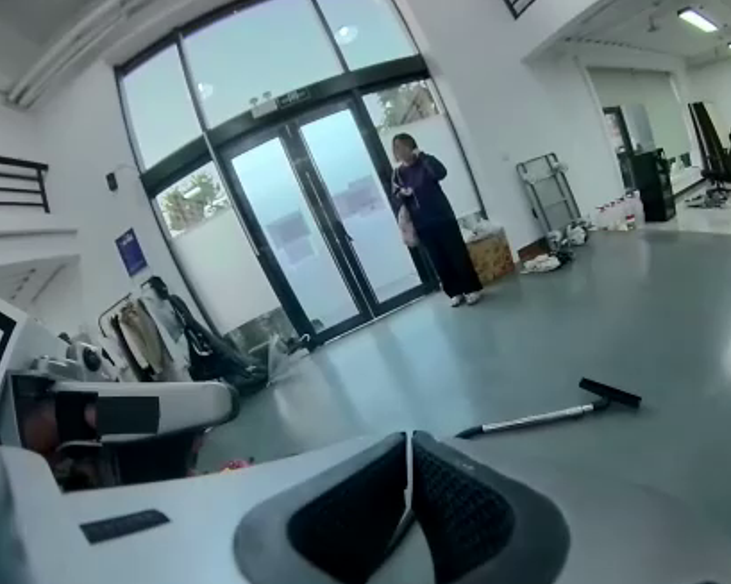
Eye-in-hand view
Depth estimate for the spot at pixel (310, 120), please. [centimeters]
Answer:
277.0 cm or so.
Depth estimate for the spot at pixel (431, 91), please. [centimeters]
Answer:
281.5 cm or so.
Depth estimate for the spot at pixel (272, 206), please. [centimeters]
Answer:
291.7 cm or so.
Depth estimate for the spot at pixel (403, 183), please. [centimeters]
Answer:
233.3 cm or so.
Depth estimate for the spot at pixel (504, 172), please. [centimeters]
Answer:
278.3 cm or so.
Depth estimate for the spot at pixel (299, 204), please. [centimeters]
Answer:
294.3 cm or so.
